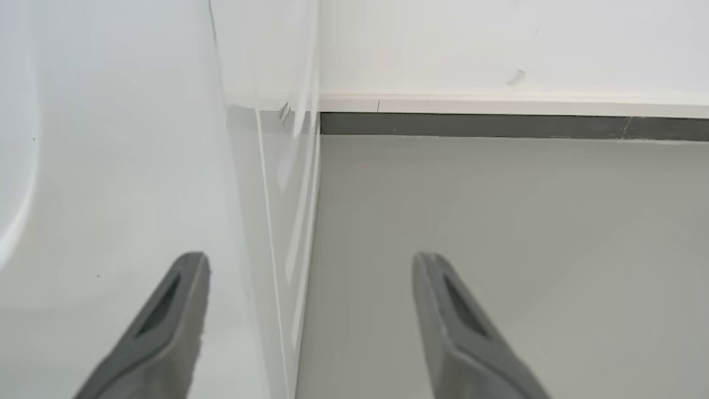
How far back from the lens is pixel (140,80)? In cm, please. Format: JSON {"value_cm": 19.0}
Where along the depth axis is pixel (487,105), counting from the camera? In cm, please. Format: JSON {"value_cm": 85.5}
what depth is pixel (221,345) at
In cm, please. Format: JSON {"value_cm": 30.4}
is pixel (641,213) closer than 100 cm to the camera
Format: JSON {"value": true}
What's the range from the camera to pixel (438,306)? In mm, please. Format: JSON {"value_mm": 95}
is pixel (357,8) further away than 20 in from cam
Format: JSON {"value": true}
